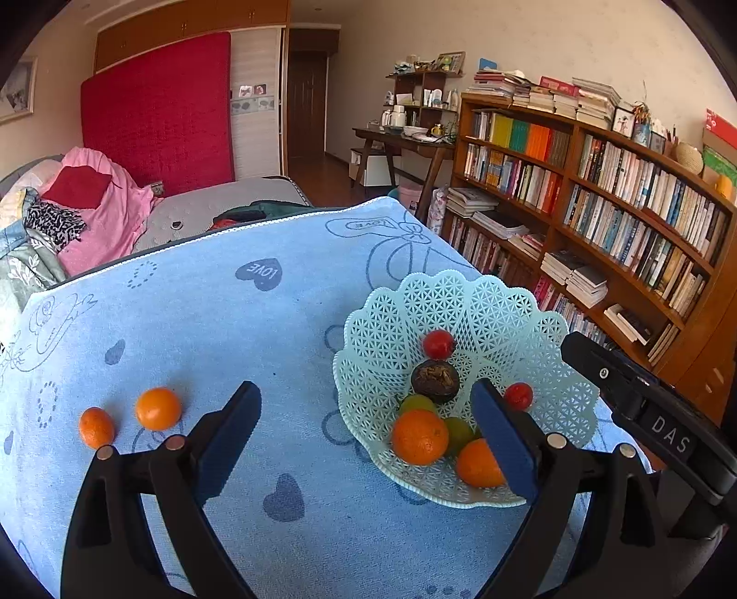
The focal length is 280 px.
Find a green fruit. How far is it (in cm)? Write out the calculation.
Position in the image: (413, 402)
Edges: (400, 405), (433, 403)
Span in pixels = √((433 − 400)² + (405 − 403)²) = 33 px
Actual span ≈ 2.4 cm
Distance from the camera = focal length × actual span / span in pixels = 280 × 2.4 / 33 = 20.4 cm
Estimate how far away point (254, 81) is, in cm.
222.4
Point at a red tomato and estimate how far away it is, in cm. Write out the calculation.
Position in the image: (438, 344)
Edges: (428, 334), (450, 356)
Span in pixels = √((450 − 428)² + (356 − 334)²) = 31 px
Actual span ≈ 2.8 cm
Distance from the camera = focal length × actual span / span in pixels = 280 × 2.8 / 31 = 25.3 cm
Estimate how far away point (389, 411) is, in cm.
20.3
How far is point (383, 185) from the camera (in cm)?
277.8
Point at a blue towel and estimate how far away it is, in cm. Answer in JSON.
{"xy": [211, 313], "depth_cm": 29.0}
